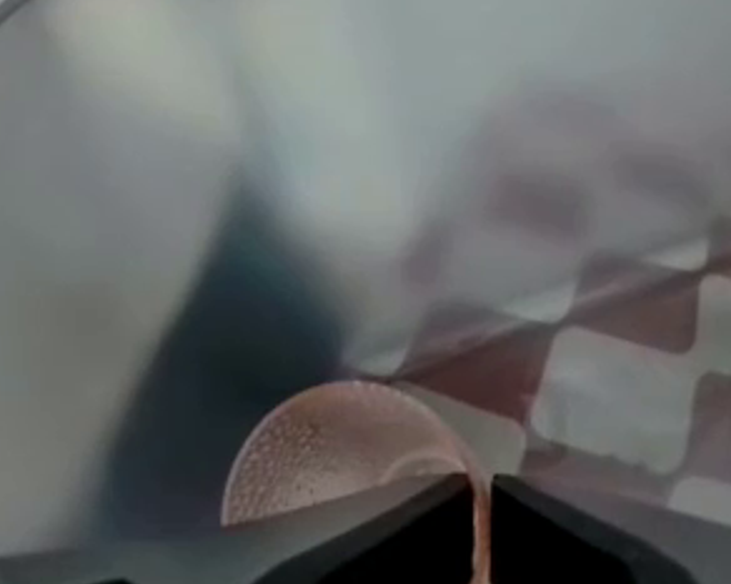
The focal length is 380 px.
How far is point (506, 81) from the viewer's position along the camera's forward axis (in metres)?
0.12

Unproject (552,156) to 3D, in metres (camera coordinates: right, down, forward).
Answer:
(0.078, -0.060, 0.144)

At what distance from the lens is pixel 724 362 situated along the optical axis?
159mm

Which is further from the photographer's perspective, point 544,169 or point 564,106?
point 544,169

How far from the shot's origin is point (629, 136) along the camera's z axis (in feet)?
0.44

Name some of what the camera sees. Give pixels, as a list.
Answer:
- pink cup [309,439]

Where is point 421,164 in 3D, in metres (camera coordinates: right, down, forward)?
(0.021, -0.051, 0.146)

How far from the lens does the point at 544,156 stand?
0.14m

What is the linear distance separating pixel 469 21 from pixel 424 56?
0.059ft

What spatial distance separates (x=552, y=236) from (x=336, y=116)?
13.0 cm

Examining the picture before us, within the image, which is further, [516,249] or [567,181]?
[516,249]

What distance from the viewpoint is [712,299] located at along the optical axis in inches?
6.98

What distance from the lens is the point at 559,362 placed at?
20.8 centimetres

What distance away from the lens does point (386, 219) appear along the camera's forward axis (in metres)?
0.17

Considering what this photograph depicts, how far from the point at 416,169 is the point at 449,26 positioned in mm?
57

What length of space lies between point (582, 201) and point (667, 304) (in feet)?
0.34

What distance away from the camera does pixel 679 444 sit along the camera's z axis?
0.509 ft

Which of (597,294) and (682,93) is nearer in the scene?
(682,93)
